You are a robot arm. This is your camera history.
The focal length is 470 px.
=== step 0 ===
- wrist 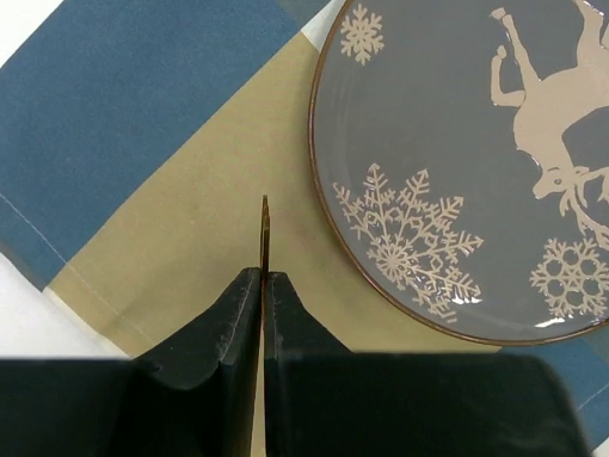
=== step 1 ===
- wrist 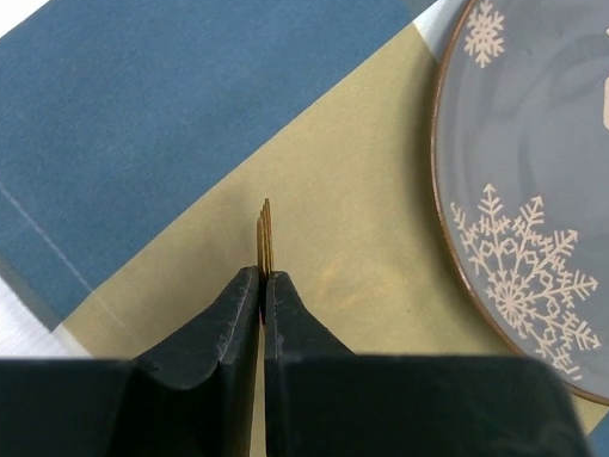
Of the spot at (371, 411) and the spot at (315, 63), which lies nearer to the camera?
spot at (371, 411)
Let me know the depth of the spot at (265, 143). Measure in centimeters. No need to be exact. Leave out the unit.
18
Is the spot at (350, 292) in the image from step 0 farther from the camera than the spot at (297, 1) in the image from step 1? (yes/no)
Yes
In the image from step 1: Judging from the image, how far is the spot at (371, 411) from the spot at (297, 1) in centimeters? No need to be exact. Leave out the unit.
18
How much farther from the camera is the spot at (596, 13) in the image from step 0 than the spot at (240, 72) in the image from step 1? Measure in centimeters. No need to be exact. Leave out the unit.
6
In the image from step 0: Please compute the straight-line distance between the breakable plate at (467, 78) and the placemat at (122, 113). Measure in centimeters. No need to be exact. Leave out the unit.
17
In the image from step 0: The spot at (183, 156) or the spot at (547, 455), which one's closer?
spot at (547, 455)
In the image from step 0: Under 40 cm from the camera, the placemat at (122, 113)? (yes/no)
Yes
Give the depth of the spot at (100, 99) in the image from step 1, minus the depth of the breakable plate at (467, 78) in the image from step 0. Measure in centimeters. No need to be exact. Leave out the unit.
-7
